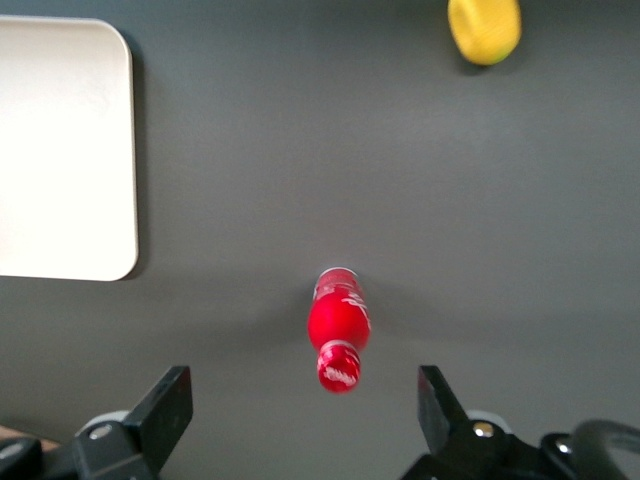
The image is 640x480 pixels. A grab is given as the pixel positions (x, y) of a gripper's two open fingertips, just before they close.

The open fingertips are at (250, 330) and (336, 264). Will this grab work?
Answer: No

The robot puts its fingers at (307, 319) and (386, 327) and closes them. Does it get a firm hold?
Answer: No

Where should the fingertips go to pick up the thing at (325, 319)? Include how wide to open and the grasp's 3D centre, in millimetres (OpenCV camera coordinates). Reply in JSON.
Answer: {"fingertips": [[303, 341], [376, 339]], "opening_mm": 50, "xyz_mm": [10, 68, 264]}

